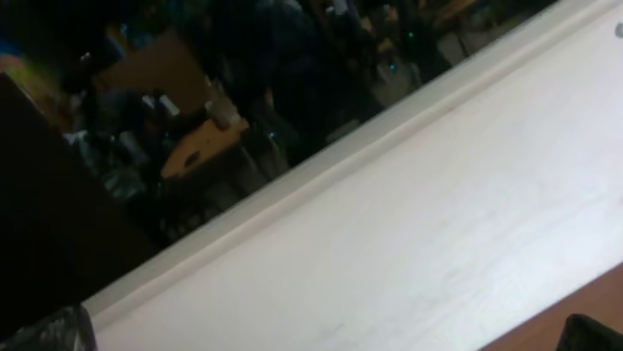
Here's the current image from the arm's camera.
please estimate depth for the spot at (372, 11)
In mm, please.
Roughly 2434 millimetres.
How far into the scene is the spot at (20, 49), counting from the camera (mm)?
Maybe 2355 millimetres.
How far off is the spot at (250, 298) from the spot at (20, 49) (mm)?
About 2286 millimetres, straight-line.
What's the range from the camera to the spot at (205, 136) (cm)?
Close to 258.2 centimetres.
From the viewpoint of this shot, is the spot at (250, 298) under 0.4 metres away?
No
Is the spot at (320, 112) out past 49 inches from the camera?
Yes
